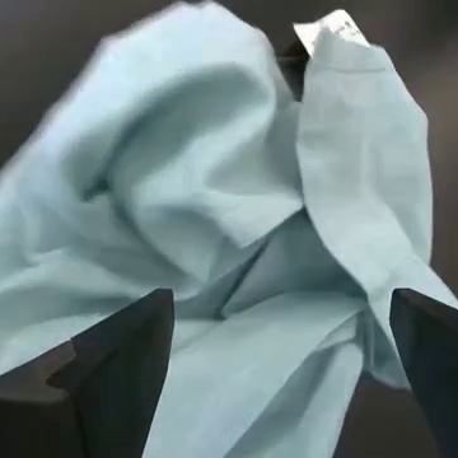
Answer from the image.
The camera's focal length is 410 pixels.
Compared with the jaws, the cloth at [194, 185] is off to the left.
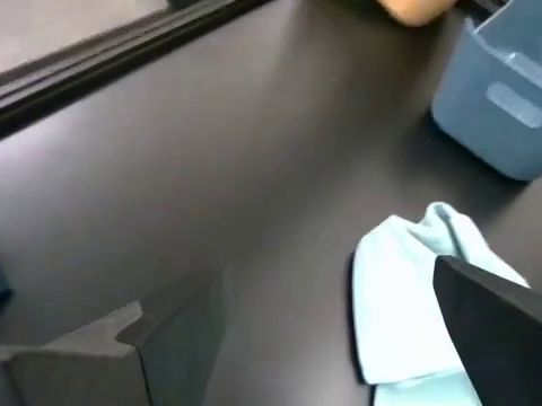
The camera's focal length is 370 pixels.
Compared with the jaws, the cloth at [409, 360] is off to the right.
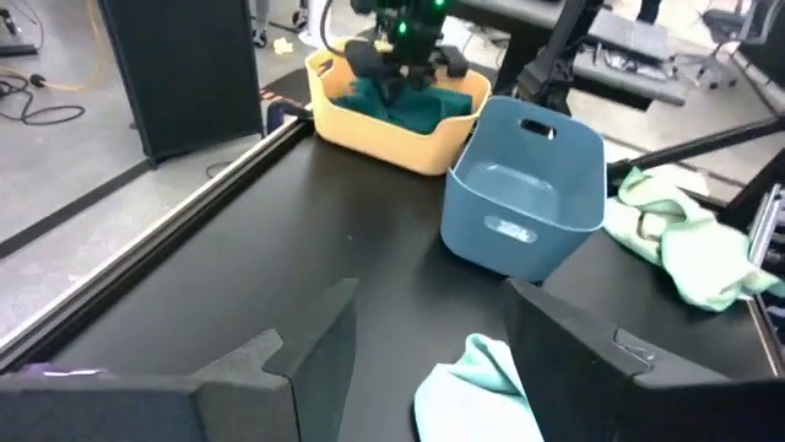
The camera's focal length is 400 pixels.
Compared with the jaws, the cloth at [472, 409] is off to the right.
